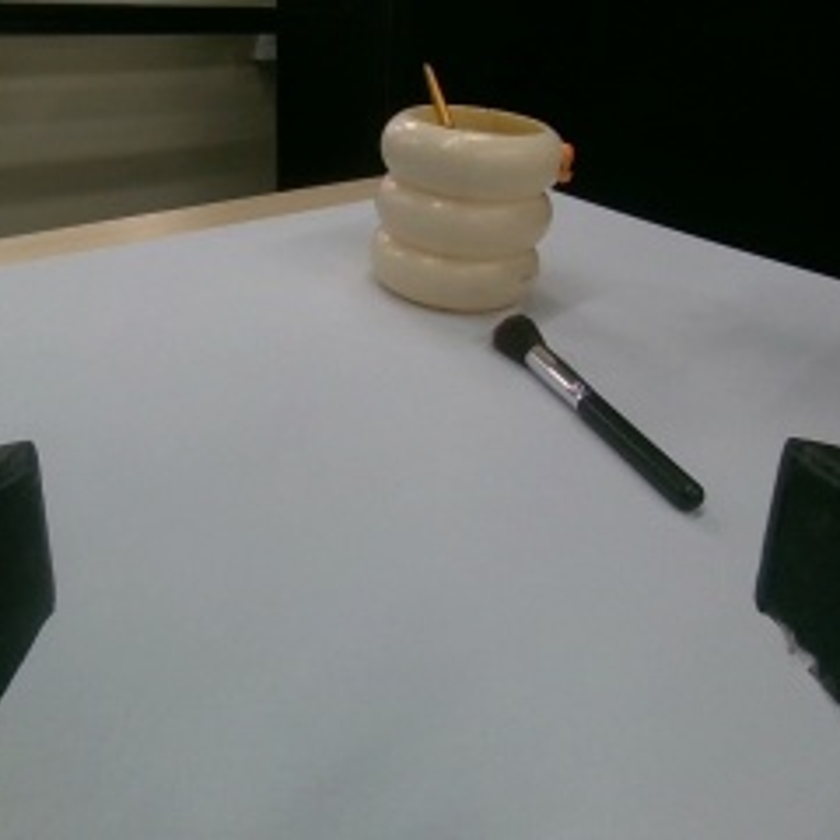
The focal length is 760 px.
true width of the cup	9.8 cm
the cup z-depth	39.2 cm
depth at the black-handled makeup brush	39.0 cm
